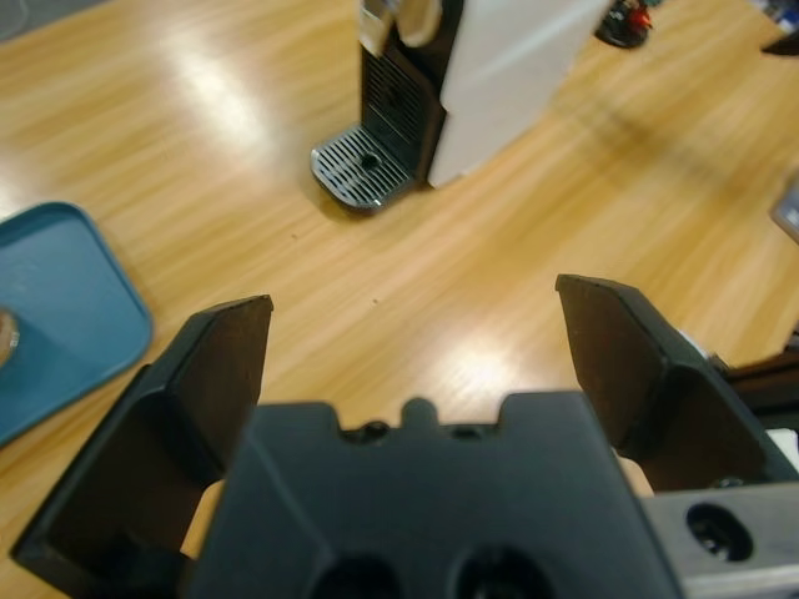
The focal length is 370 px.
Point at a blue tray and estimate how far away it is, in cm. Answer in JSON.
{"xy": [84, 321], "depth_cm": 28.6}
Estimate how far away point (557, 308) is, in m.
0.36
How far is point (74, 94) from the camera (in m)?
0.35
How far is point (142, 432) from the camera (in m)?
0.07
